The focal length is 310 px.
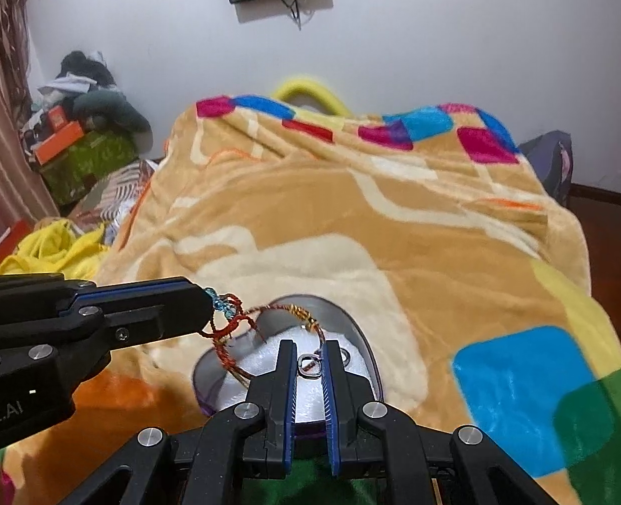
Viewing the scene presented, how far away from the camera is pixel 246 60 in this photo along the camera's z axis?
1196mm

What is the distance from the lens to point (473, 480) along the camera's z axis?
47 millimetres

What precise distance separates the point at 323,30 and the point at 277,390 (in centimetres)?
137.8

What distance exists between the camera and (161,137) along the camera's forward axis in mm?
1539

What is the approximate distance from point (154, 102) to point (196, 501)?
180.4 cm

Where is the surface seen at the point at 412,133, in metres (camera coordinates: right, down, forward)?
(0.217, -0.256, 0.600)

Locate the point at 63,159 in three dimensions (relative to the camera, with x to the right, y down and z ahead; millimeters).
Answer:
(-1247, -506, 1151)

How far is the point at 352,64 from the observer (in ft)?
3.73

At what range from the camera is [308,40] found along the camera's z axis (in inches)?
43.18

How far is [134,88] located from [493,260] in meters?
1.82

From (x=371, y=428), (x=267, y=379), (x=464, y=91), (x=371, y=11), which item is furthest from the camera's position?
(x=464, y=91)

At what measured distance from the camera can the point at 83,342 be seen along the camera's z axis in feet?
0.21

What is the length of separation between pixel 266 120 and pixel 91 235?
45.8 centimetres

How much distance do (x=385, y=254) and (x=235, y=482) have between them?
0.22 meters

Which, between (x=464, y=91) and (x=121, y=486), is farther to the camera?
(x=464, y=91)

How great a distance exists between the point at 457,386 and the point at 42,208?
2041 mm

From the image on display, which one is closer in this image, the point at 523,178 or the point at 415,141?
the point at 523,178

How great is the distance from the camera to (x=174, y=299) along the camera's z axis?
102 millimetres

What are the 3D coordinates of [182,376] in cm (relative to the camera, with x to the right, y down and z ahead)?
(-8.8, 8.4, 18.6)

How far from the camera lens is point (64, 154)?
113.2 centimetres

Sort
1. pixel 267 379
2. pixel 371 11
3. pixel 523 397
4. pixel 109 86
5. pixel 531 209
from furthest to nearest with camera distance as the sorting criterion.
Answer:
pixel 109 86
pixel 371 11
pixel 531 209
pixel 523 397
pixel 267 379

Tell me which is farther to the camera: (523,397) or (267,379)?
(523,397)

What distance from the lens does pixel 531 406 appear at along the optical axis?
131 mm
